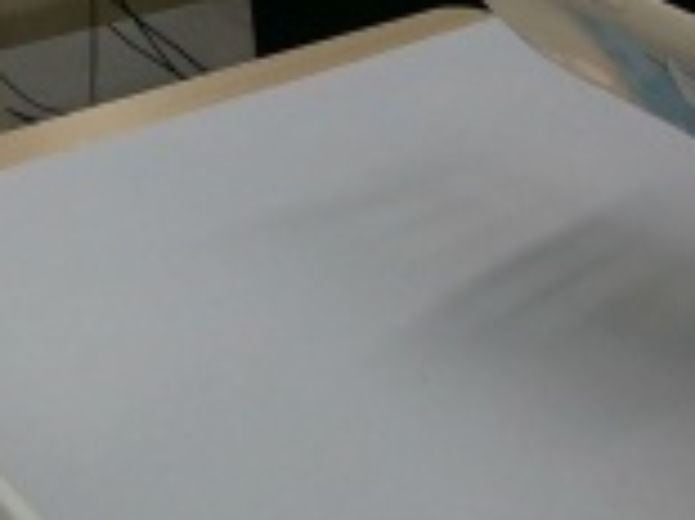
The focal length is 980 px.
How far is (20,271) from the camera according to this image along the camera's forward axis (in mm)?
381

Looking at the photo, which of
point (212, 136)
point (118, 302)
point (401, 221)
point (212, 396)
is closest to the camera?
point (212, 396)

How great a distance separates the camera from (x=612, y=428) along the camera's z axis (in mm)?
304

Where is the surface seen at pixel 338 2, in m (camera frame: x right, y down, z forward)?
(-0.017, -0.379, 1.456)

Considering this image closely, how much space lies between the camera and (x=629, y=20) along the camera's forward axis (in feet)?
0.898

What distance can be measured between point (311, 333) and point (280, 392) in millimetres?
35

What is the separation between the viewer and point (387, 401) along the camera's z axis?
0.313m

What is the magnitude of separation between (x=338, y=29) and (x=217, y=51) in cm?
47.8

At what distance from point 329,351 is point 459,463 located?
0.068 m

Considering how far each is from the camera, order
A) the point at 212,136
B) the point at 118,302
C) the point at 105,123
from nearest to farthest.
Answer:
1. the point at 118,302
2. the point at 212,136
3. the point at 105,123

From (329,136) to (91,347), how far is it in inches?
8.07

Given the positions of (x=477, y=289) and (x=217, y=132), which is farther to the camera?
(x=217, y=132)

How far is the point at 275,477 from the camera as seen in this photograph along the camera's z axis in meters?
0.280

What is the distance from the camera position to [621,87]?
12.82 inches

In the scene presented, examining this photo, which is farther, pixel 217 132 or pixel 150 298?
pixel 217 132

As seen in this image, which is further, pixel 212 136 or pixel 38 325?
pixel 212 136

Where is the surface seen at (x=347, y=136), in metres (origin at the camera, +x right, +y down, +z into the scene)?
(-0.001, -0.062, 0.500)

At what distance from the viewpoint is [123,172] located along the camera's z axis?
1.522ft

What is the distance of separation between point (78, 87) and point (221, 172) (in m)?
1.346

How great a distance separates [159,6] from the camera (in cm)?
176.5

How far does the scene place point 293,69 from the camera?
645mm

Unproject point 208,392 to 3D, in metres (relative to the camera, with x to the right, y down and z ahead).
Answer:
(-0.046, 0.043, 0.314)

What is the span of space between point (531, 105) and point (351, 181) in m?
0.134
